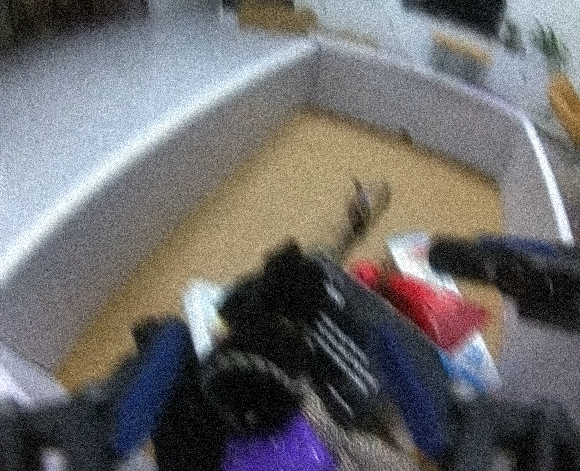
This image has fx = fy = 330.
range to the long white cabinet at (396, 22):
90 inches
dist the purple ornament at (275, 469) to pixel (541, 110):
124 inches
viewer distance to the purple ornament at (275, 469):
4 inches
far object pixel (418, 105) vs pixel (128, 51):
pixel (128, 51)
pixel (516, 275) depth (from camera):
3 inches
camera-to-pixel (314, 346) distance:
6 inches
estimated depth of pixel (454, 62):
87 inches
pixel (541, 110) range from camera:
81 inches
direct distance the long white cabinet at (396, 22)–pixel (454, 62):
24 inches
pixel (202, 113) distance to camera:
10 inches
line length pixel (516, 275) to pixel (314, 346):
4 inches
